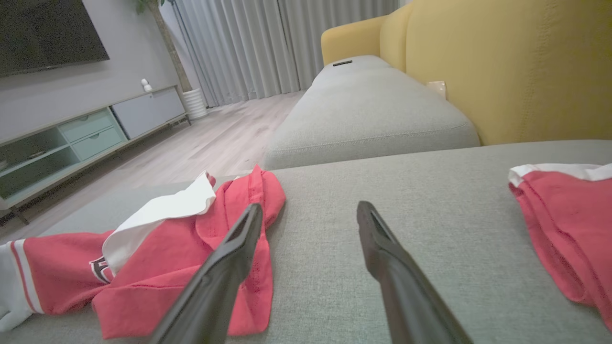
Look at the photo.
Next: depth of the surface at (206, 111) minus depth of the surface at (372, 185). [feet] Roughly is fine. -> 10
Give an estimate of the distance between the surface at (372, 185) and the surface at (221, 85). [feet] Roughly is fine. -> 13
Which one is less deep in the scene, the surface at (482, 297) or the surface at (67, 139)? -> surface at (482, 297)
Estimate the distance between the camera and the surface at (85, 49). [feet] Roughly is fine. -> 7
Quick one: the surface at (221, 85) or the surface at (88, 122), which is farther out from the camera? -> surface at (221, 85)
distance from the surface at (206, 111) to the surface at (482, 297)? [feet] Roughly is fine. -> 12
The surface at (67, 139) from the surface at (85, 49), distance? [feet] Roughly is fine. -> 3
